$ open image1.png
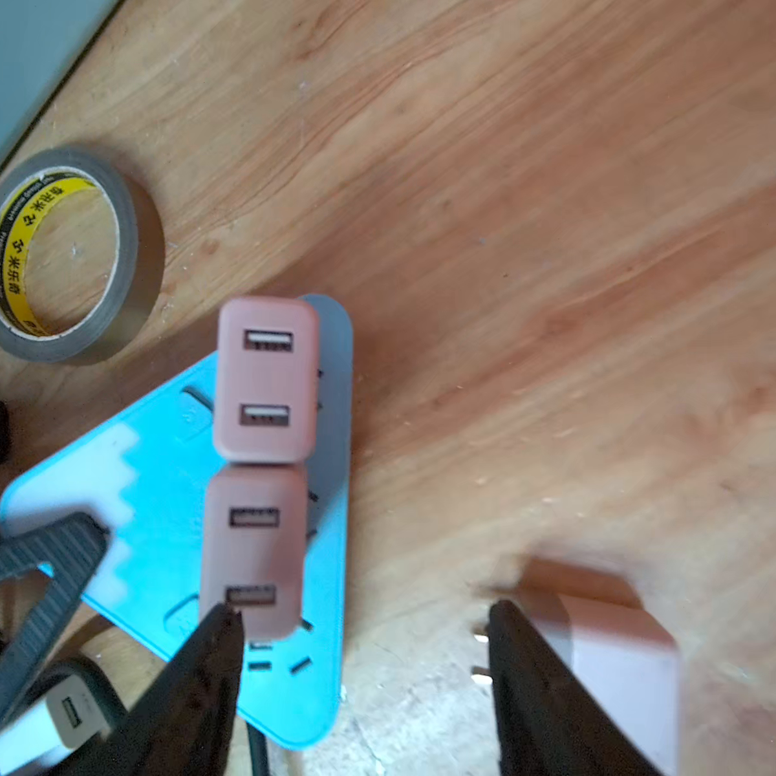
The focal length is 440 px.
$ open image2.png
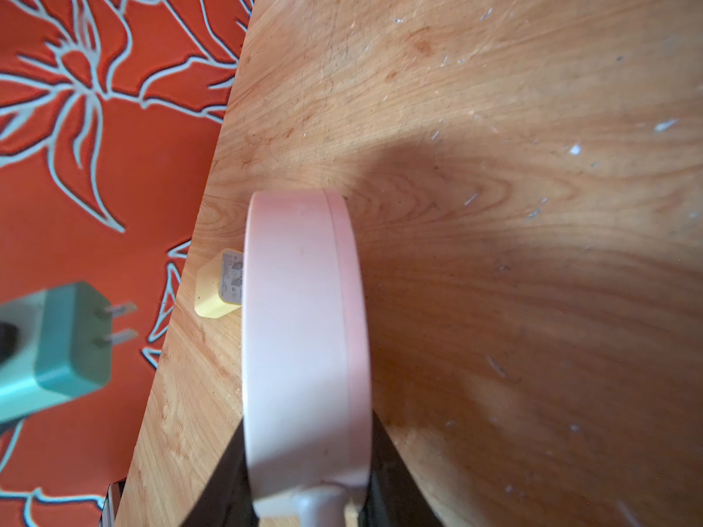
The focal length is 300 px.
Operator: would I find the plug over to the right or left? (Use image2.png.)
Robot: left
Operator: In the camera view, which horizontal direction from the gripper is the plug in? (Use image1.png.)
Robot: left
